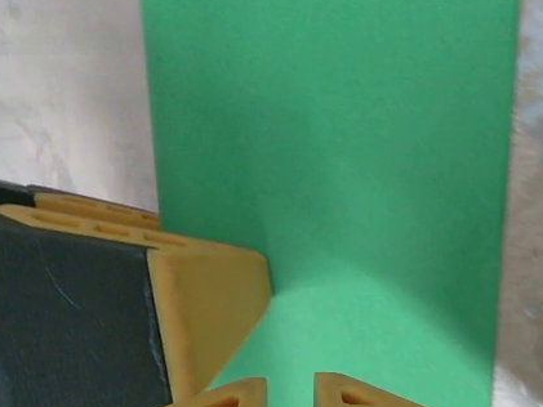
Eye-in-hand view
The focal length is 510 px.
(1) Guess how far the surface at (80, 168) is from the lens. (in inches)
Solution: The camera is 9.4 in from the surface at (80, 168).
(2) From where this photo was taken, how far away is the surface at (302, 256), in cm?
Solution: Depth: 13.0 cm.
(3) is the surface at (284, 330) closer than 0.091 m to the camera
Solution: No
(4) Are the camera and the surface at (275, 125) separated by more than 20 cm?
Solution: No
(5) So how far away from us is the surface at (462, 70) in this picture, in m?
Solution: Approximately 0.086 m.
